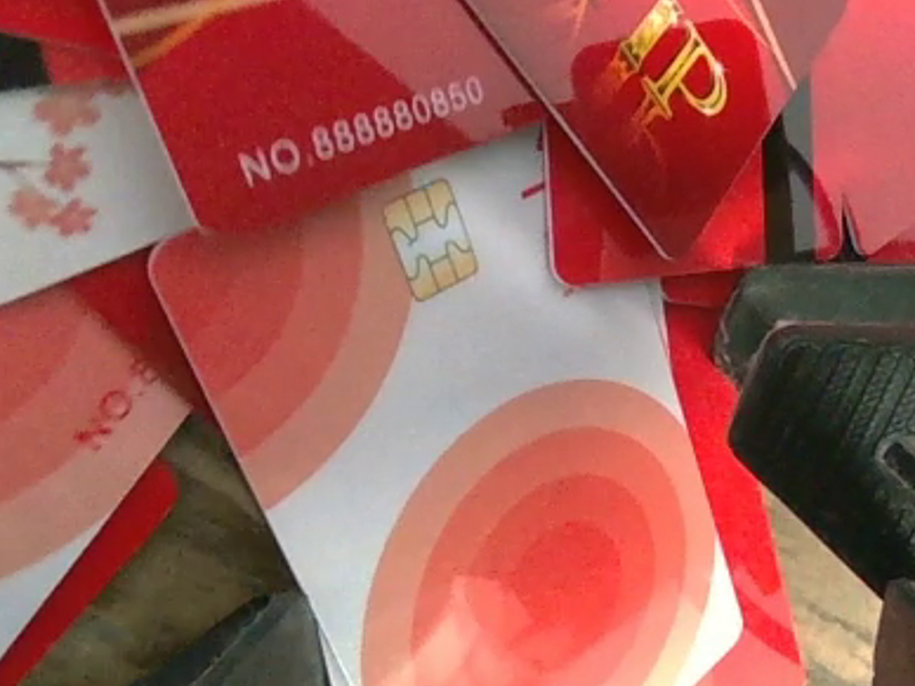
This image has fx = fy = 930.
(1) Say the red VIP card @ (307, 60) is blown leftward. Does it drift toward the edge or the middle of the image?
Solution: The edge.
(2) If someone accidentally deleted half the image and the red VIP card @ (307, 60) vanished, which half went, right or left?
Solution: Left.
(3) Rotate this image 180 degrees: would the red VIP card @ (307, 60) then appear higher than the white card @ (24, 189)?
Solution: No.
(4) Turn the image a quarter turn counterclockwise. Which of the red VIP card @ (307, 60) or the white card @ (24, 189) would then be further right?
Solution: The white card.
